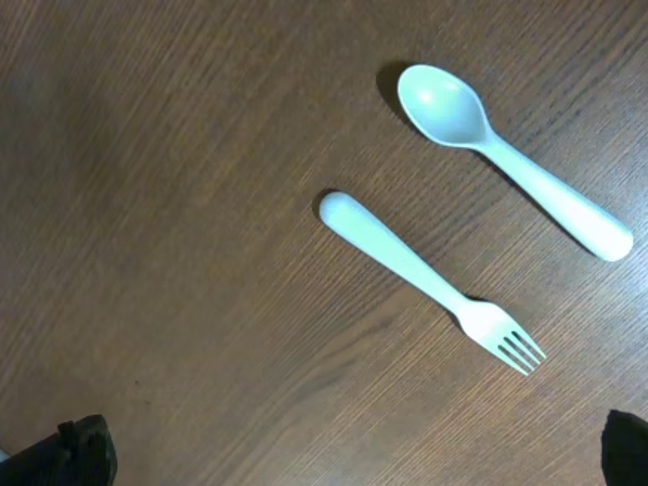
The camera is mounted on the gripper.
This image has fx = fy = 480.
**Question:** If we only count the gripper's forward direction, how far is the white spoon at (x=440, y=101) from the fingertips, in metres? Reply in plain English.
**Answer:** In the pointing direction, the distance still to close between the jaws and the white spoon at (x=440, y=101) is 0.20 metres.

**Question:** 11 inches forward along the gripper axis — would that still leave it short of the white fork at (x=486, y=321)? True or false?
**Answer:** False.

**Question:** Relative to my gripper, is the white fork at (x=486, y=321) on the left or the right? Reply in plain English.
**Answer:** Measured against the claw, the white fork at (x=486, y=321) lies right.

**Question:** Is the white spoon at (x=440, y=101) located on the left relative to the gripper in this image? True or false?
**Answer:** False.

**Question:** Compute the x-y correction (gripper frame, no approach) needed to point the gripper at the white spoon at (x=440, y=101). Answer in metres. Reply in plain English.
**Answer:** Aligning the claw with the white spoon at (x=440, y=101) in the end effector's frame takes 0.05 metres right and 0.04 metres up.

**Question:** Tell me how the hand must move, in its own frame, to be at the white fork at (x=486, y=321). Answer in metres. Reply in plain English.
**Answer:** Measured from the fingertips in the end effector's frame, the white fork at (x=486, y=321) lies 0.08 metres right, 0.08 metres down and 0.18 metres forward.

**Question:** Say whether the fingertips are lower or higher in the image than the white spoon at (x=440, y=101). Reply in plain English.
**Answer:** In the image, the fingertips appear lower than the white spoon at (x=440, y=101).

